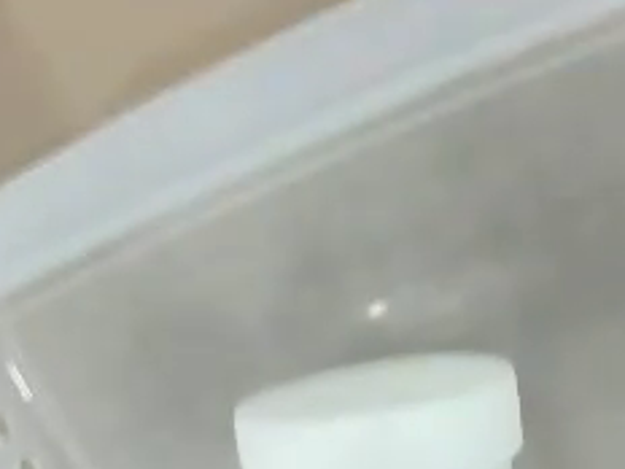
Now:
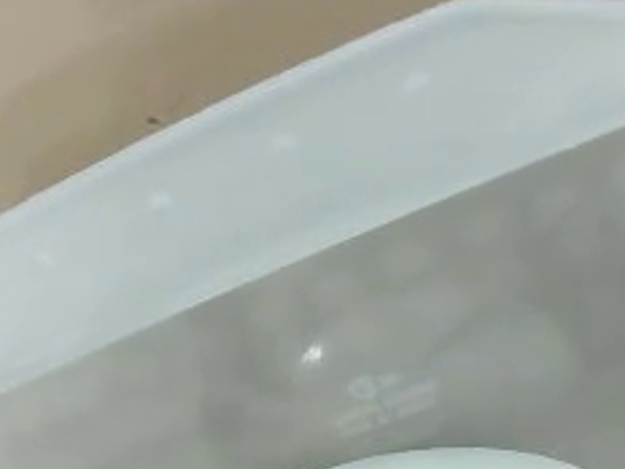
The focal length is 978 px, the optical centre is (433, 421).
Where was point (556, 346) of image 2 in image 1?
[558, 276]
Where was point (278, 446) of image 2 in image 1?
[341, 351]
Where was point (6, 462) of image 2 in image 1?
[124, 362]
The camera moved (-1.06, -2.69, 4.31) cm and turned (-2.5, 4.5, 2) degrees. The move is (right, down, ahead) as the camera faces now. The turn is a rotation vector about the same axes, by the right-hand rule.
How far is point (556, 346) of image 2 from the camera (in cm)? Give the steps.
Same point in image 1: (558, 276)
Lens distortion: small
Corrected for the turn = (558, 276) rotated by (2.5, -4.5, -2) degrees = (475, 230)
Parallax in y = 230 − 346 = -116 px
Pixels from centre = 230 − 421 = -191 px
Depth = (focal length × move down − pixels from centre × move ahead) ÷ parallax = (978 × (-2.69) − (-191) × 4.31) ÷ (-116) = (-2630.82 − (-823.21)) ÷ (-116) = -1807.61 ÷ (-116) = 15.6 cm
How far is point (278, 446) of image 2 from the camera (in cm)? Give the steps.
Same point in image 1: (341, 351)
Lens distortion: small
Corrected for the turn = (341, 351) rotated by (2.5, -4.5, -2) degrees = (259, 312)
Parallax in y = 312 − 446 = -134 px
Pixels from centre = 312 − 421 = -109 px
Depth = (focal length × move down − pixels from centre × move ahead) ÷ parallax = (978 × (-2.69) − (-109) × 4.31) ÷ (-134) = (-2630.82 − (-469.79)) ÷ (-134) = -2161.03 ÷ (-134) = 16.1 cm
